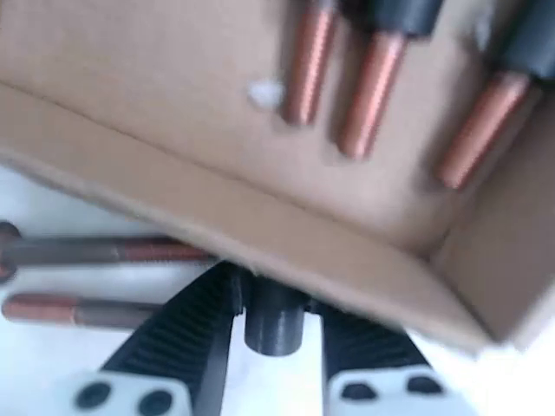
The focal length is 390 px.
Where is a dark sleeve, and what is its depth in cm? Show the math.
Location: (275, 334)
Endpoints: (268, 355), (282, 285)
Apparent size = √((282 − 268)² + (355 − 285)²) = 71 px
Physical size ≈ 2.2 cm
Depth = focal length × physical size ÷ apparent size = 390 × 2.2 ÷ 71 = 12.1 cm
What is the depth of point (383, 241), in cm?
12.0
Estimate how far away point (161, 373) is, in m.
0.081
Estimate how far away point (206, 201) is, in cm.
9.3
